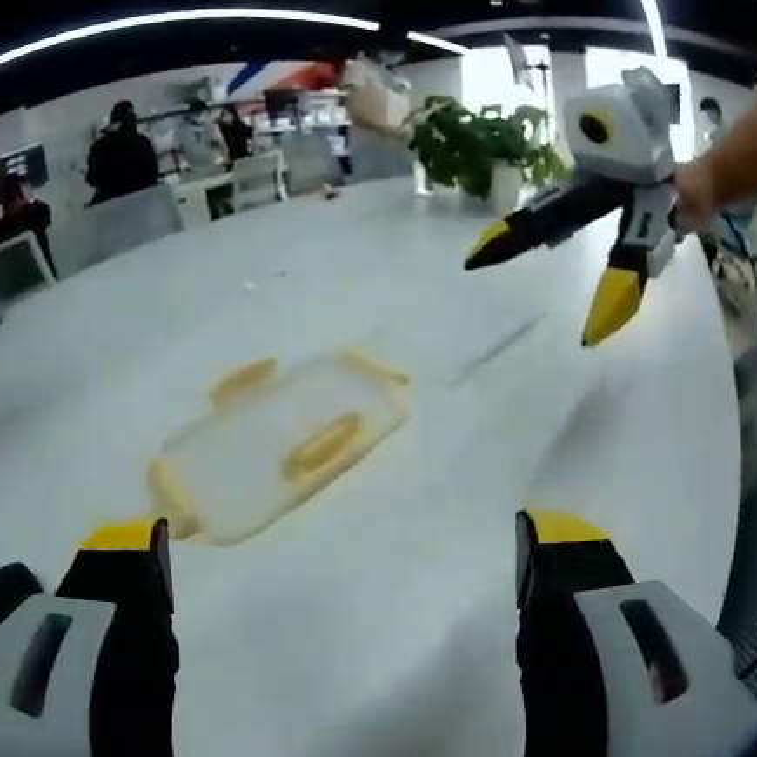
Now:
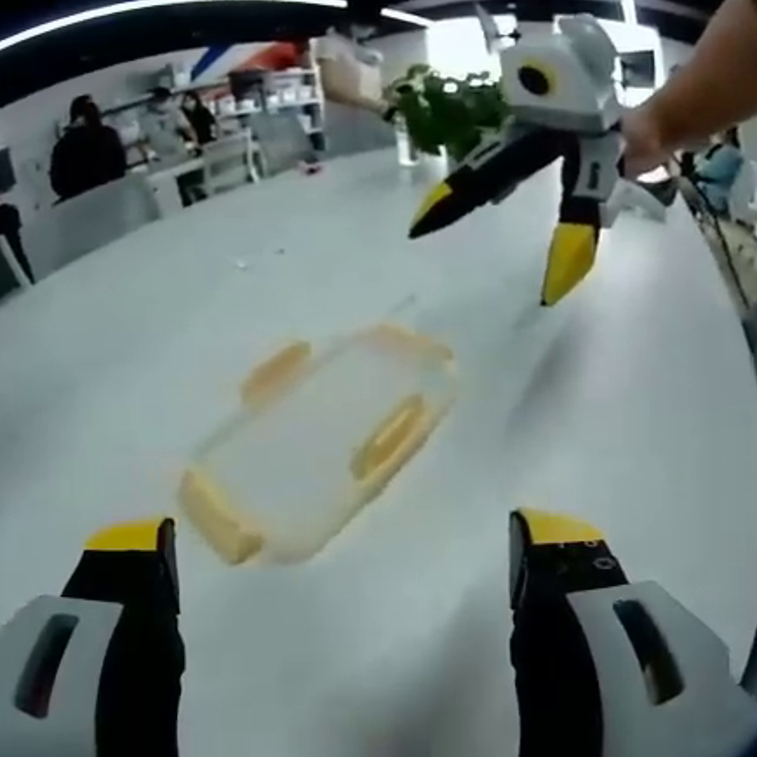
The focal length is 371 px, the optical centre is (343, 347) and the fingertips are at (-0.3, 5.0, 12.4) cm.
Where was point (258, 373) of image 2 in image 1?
[225, 382]
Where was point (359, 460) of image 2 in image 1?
[289, 464]
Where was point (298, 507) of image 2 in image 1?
[239, 500]
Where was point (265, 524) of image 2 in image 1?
[208, 512]
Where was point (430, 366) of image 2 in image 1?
[385, 389]
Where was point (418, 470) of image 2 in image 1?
[350, 481]
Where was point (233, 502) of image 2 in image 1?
[186, 491]
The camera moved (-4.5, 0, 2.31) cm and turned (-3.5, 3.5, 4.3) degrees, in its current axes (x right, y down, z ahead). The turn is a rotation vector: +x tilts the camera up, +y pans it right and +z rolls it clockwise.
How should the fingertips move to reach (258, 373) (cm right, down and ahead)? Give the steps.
In image 1: (225, 382)
Lens distortion: small
With the camera's turn undone = (225, 382) rotated by (3.5, -3.5, -4.3) degrees = (202, 369)
Disparity in x = 202 - 258 = -56 px
Pixels from centre = 202 - 343 = -141 px
Depth = (focal length × move right - pixels from centre × move ahead) / disparity = (371 × (-4.5) - (-141) × 2.31) / (-56) = (-1669.5 - (-325.71)) / (-56) = -1343.79 / (-56) = 24.0 cm
Right of the camera = (x - centre x) × depth / focal length = (258 - 343) × 24.0 / 371 = -5.5 cm
Down from the camera = (y - centre y) × depth / focal length = (373 - 347) × 24.0 / 371 = 1.7 cm
From the fingertips = (right, down, depth) - fingertips = (-5.5, 1.7, 24.0) - (-0.3, 5.0, 12.4) = (-5.2, -3.3, 11.6) cm
Would closing now pinch that exact spot? no
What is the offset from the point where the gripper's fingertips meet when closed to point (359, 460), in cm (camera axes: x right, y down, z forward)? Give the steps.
In image 1: (289, 464)
Lens distortion: small
With the camera's turn undone = (289, 464) rotated by (3.5, -3.5, -4.3) degrees = (275, 445)
Disparity in x = 275 - 359 = -84 px
Pixels from centre = 275 - 343 = -68 px
Depth = (focal length × move right - pixels from centre × move ahead) / disparity = (371 × (-4.5) - (-68) × 2.31) / (-84) = (-1669.5 - (-157.08)) / (-84) = -1512.42 / (-84) = 18.0 cm
Right of the camera ≈ 0.8 cm
Down from the camera ≈ 5.7 cm
From the fingertips = (right, down, depth) - fingertips = (0.8, 5.7, 18.0) - (-0.3, 5.0, 12.4) = (1.1, 0.7, 5.6) cm
Would closing now pinch that exact spot? no
